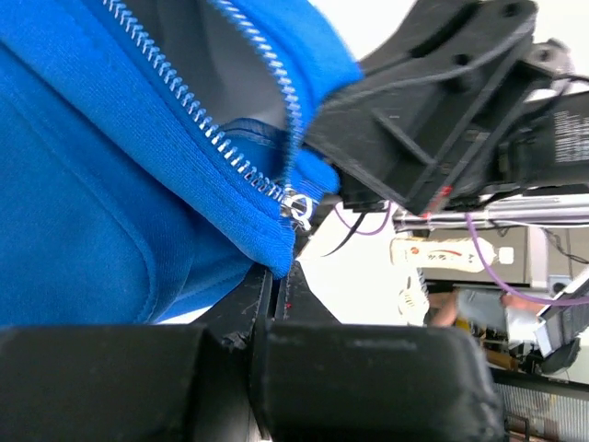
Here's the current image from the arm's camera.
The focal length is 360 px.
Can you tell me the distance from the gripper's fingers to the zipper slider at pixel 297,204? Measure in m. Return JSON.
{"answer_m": 0.036}
